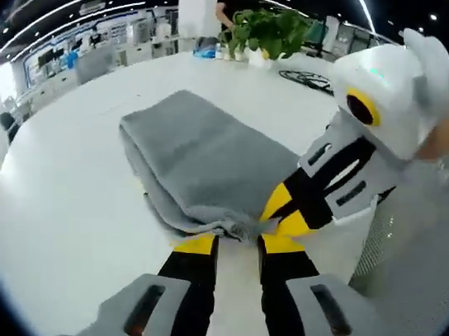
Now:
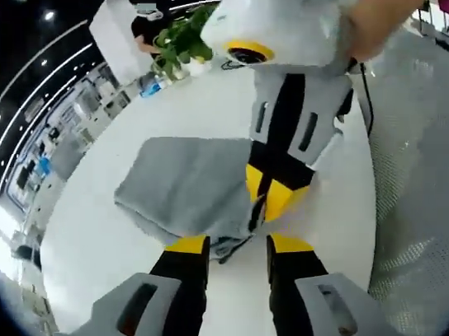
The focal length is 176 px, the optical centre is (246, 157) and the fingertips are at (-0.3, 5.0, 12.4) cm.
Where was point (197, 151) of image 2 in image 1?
[225, 127]
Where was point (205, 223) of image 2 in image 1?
[200, 199]
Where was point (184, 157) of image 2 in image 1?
[208, 125]
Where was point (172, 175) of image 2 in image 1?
[190, 136]
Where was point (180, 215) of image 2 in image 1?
[179, 175]
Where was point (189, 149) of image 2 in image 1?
[217, 121]
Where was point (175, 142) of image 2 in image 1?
[207, 107]
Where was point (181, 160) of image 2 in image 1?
[204, 126]
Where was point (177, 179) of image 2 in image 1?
[192, 141]
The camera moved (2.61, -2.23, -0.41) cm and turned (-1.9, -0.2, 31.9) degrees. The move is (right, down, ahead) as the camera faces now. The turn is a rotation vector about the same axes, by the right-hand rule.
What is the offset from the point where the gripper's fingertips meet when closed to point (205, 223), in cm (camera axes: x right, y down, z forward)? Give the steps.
In image 1: (200, 199)
Lens distortion: too large to triangulate
Estimated depth ≈ 20.0 cm
Right of the camera ≈ -5.0 cm
Down from the camera ≈ 8.1 cm
Offset = (right, down, depth) - fingertips = (-5.0, 8.1, 20.0) - (-0.3, 5.0, 12.4) = (-4.7, 3.1, 7.6) cm
Would the fingertips close on that exact spot? no
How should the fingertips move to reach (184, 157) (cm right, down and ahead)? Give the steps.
In image 1: (208, 125)
Lens distortion: too large to triangulate
Estimated depth ≈ 28.6 cm
Right of the camera ≈ -10.5 cm
Down from the camera ≈ 0.1 cm
Offset = (right, down, depth) - fingertips = (-10.5, 0.1, 28.6) - (-0.3, 5.0, 12.4) = (-10.2, -4.9, 16.2) cm
Would the fingertips close on that exact spot? no
